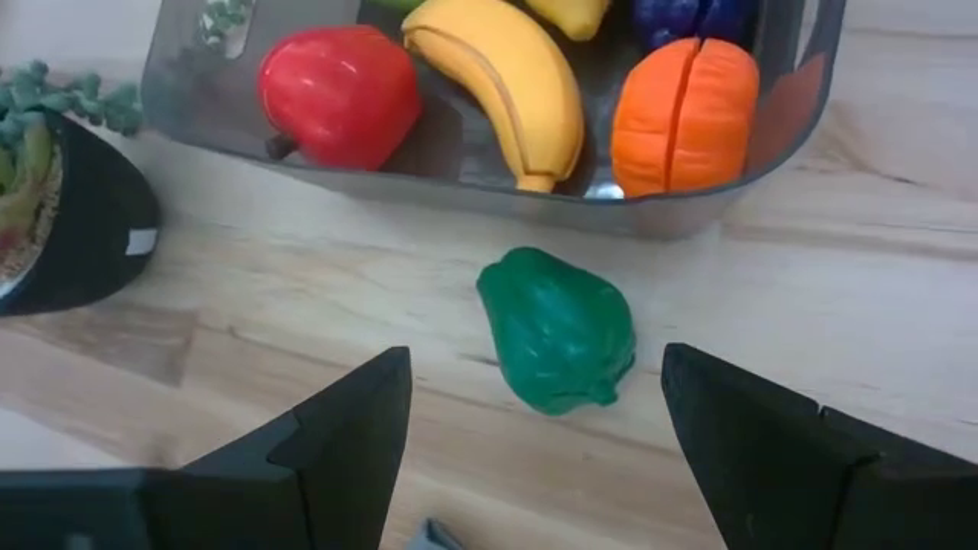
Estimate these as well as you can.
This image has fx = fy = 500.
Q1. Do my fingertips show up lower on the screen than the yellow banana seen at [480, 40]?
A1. Yes.

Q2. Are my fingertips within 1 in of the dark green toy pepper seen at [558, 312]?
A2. No.

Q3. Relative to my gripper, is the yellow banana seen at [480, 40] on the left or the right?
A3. Looks like left.

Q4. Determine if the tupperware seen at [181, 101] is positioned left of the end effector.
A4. Yes.

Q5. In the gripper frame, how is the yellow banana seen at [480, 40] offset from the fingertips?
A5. It's 1.4 cm left, 7.3 cm up and 9.5 cm forward in the gripper's frame.

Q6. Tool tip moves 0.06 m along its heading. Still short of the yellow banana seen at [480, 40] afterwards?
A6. Yes.

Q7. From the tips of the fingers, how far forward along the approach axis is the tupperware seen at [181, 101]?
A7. Roughly 8.3 cm.

